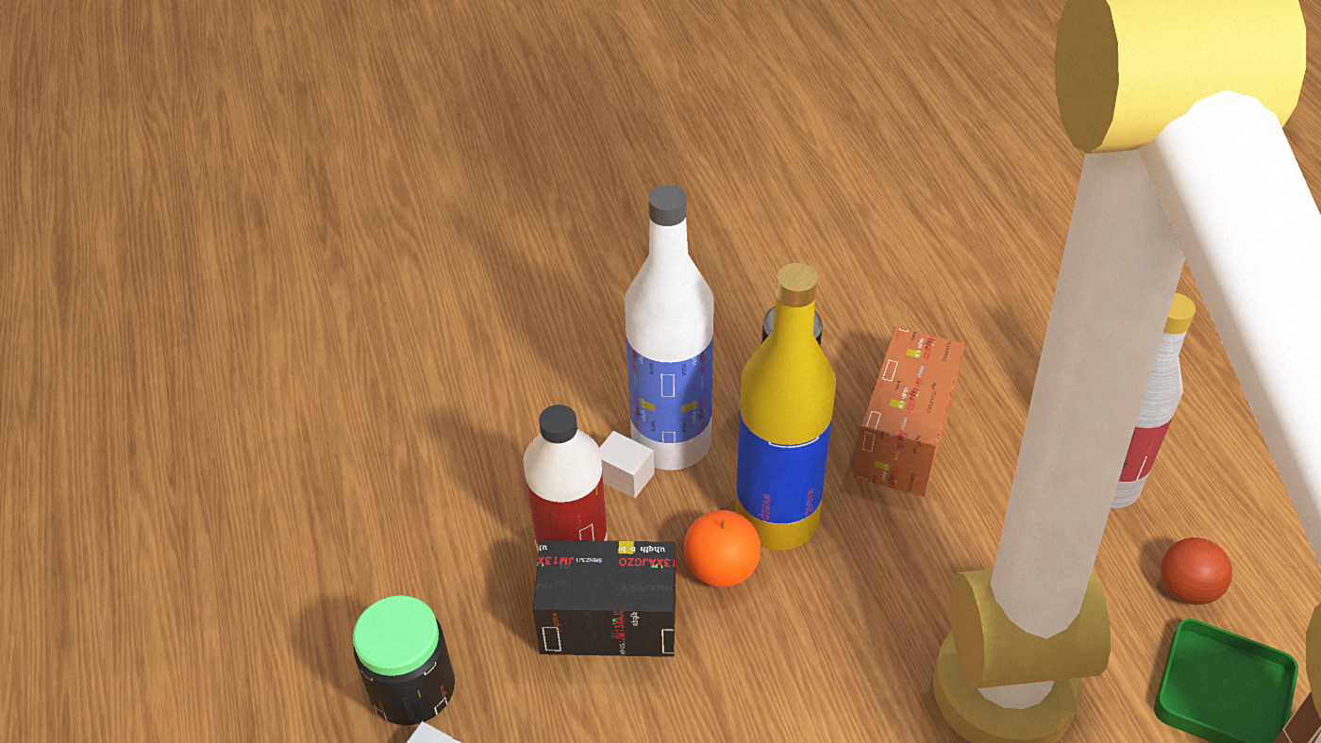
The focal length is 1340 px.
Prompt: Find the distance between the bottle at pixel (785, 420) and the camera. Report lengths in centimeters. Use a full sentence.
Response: Relative to the camera, the bottle at pixel (785, 420) sits at a depth of 105.2 centimeters.

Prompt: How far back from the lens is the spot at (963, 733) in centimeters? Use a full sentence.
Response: The range from the camera to the spot at (963, 733) is 105.6 centimeters.

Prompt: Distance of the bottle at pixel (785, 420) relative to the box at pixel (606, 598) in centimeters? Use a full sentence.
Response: The straight-line distance between the box at pixel (606, 598) and the bottle at pixel (785, 420) is 20.3 centimeters.

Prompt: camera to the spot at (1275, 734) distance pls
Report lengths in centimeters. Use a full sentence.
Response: The range from the camera to the spot at (1275, 734) is 106.0 centimeters.

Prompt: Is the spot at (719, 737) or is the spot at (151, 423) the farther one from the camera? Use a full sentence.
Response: In this photo, of the spot at (719, 737) and the spot at (151, 423), the more distant one is the spot at (151, 423).

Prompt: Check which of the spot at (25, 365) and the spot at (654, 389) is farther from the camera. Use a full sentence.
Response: Given the spot at (25, 365) and the spot at (654, 389), the farther one from the lens is the spot at (25, 365).

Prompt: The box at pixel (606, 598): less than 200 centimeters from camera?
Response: Yep

